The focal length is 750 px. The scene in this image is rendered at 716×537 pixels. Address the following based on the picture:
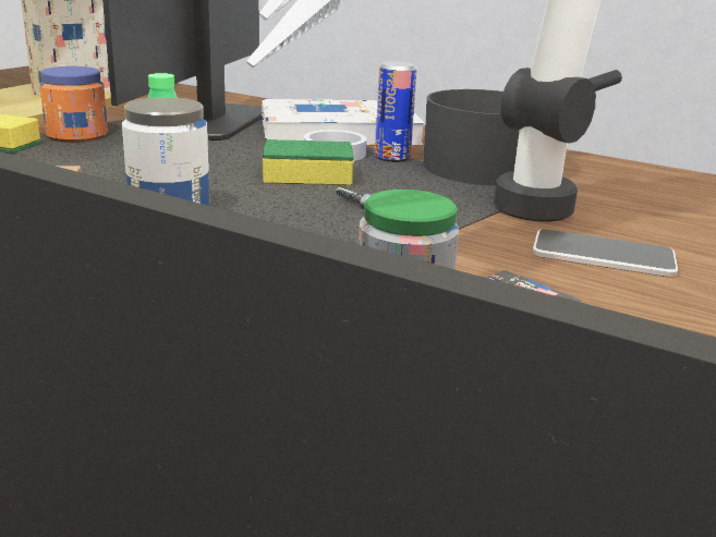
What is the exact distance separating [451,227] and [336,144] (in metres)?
0.423

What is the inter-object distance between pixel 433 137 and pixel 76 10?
2.234 ft

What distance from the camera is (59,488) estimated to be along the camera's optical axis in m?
0.485

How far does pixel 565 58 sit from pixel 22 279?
0.614 m

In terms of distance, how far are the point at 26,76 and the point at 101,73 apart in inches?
12.16

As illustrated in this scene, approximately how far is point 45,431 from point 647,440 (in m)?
0.363

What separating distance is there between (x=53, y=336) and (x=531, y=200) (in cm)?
57.5

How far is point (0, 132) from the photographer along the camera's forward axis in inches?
39.83

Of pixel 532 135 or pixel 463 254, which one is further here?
pixel 532 135

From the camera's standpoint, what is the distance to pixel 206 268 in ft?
1.149

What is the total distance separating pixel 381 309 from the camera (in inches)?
12.08

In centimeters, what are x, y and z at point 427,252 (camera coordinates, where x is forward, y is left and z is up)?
(59.1, -5.5, 1.3)

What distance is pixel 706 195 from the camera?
0.991m

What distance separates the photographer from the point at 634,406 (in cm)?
26.5

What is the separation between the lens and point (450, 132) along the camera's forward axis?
3.198 feet

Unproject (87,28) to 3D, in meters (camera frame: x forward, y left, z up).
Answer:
(1.282, 0.465, 0.413)

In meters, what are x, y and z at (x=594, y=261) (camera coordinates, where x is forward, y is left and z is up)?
(0.754, -0.238, 0.007)

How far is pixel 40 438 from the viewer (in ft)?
1.562

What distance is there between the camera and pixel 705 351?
0.253 meters
